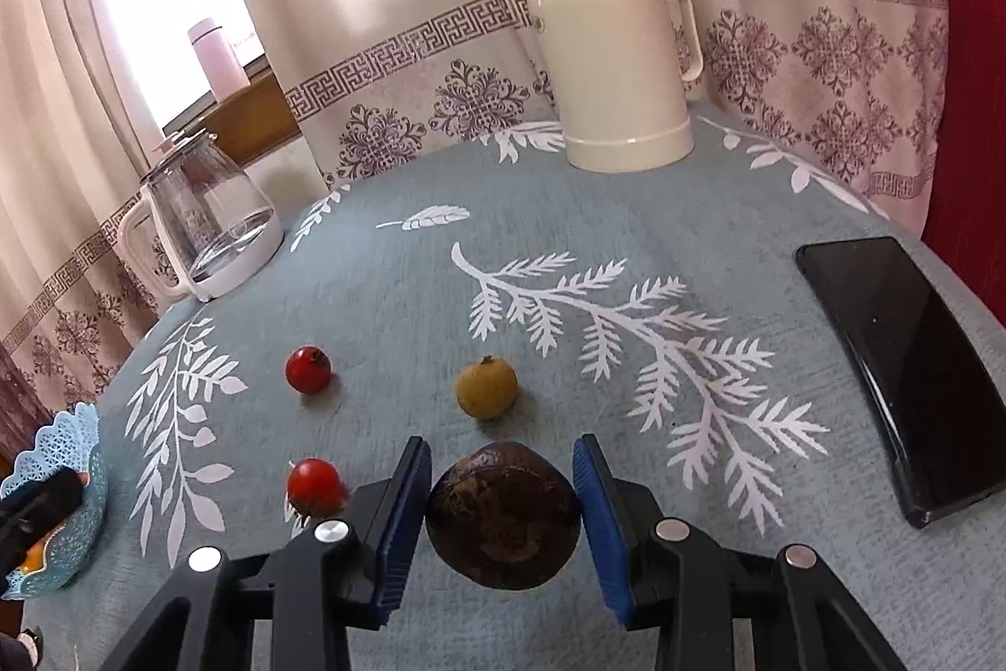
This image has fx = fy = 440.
<question>Which side of the photo is the small red fruit located at (309, 368) not on, right or left?</question>
<answer>right</answer>
<question>Suppose the tan fruit located at (488, 384) got nudged directly away from the small red fruit located at (309, 368). Would it move to the left or right in the image?</question>
<answer>right</answer>
<question>Zoomed in at the top of this image and scrolling down, which of the small red fruit located at (309, 368) or the dark brown round fruit located at (504, 517) comes into view first?</question>
<answer>the small red fruit</answer>
<question>Scanning the photo bottom row first and moving up, which gets encountered earlier, the small red fruit located at (309, 368) or the dark brown round fruit located at (504, 517)?</question>
<answer>the dark brown round fruit</answer>
<question>If a robot cleared objects in order of distance from the camera, farthest first, would the dark brown round fruit located at (504, 517) be cleared before the tan fruit located at (488, 384)?</question>
<answer>no</answer>
<question>Which of the tan fruit located at (488, 384) or the dark brown round fruit located at (504, 517) could the wrist camera touch with a shorter straight move?</question>
<answer>the dark brown round fruit</answer>
